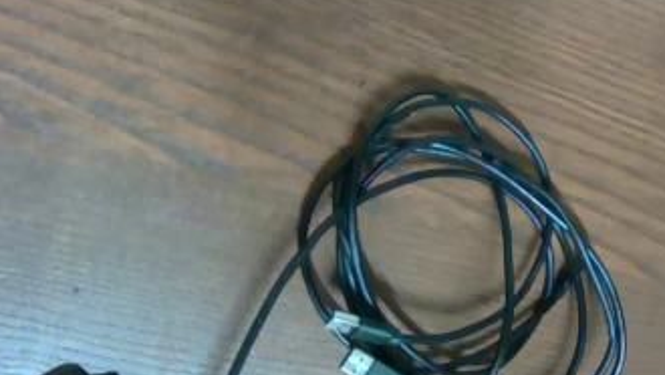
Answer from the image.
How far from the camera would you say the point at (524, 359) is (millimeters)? 351mm.
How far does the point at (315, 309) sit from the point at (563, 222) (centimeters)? 13.8cm.
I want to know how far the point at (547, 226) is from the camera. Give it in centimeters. 35.0cm.
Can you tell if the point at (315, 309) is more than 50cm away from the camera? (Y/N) N.
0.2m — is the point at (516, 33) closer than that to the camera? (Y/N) N.
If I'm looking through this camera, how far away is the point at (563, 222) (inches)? 13.3in.
